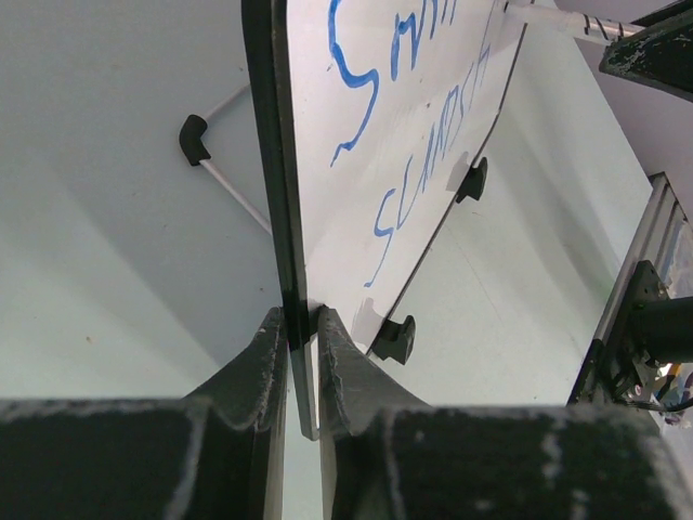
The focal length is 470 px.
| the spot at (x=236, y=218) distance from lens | 0.24m. |
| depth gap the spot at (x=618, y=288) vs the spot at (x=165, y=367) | 0.32m. |
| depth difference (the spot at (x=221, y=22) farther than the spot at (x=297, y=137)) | 0.17m. |
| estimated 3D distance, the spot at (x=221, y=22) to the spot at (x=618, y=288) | 0.47m. |
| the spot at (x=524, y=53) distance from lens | 0.52m. |
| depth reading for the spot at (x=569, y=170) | 0.52m. |
